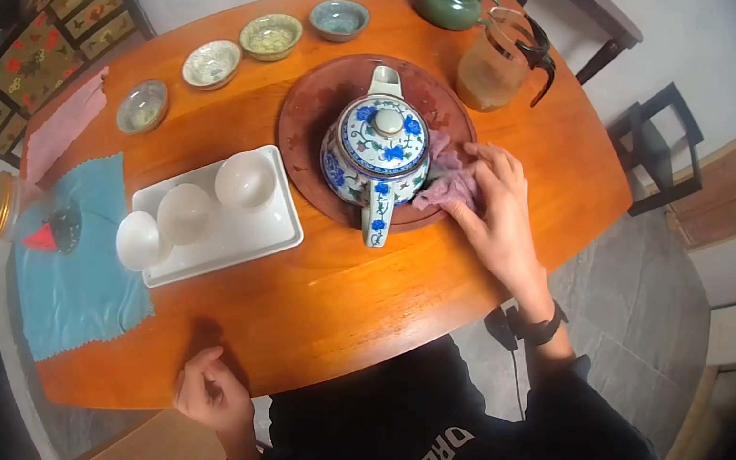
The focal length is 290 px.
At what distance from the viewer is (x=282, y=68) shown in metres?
0.354

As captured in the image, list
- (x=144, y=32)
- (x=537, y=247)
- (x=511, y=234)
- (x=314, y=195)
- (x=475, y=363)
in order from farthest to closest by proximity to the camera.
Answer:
(x=475, y=363), (x=144, y=32), (x=537, y=247), (x=314, y=195), (x=511, y=234)

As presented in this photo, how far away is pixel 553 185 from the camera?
0.375 metres

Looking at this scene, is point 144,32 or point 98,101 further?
point 144,32

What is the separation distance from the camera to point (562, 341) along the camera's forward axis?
0.919 feet

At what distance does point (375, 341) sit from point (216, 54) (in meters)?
0.433

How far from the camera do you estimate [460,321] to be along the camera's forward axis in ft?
1.087

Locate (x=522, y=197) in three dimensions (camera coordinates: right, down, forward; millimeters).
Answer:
(172, -32, 289)

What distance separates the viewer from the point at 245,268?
0.306 meters

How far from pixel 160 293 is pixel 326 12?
46.2cm

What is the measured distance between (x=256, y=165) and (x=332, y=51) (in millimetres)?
220

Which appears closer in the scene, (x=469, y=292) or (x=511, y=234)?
(x=511, y=234)

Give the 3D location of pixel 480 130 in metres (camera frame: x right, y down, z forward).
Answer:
(0.165, -0.138, 0.385)

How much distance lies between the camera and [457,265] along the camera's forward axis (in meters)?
0.342

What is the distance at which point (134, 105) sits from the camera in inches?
11.28

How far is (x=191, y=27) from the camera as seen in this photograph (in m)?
0.377

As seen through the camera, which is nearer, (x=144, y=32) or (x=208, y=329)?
(x=208, y=329)

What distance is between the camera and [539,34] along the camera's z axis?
257mm

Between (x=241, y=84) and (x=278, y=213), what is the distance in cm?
20.1

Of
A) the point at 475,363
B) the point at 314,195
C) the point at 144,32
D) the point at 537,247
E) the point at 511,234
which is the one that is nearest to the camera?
the point at 511,234

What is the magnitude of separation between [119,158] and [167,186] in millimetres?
136

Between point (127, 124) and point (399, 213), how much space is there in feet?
1.256

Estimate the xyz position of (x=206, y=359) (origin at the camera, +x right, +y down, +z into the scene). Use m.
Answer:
(-0.153, 0.132, 0.236)
